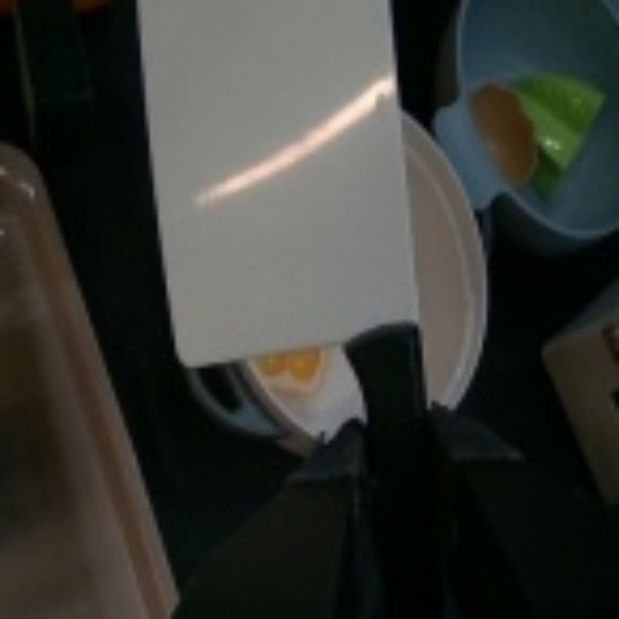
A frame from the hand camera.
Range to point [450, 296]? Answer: Roughly 11.7 inches
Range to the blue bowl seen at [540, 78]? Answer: Roughly 14.3 inches
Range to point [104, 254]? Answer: Roughly 12.3 inches
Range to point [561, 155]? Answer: Roughly 13.8 inches
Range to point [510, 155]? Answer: Roughly 13.4 inches
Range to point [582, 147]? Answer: Roughly 14.9 inches
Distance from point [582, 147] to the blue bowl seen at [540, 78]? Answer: Roughly 1.7 inches
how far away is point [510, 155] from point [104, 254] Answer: Roughly 7.9 inches
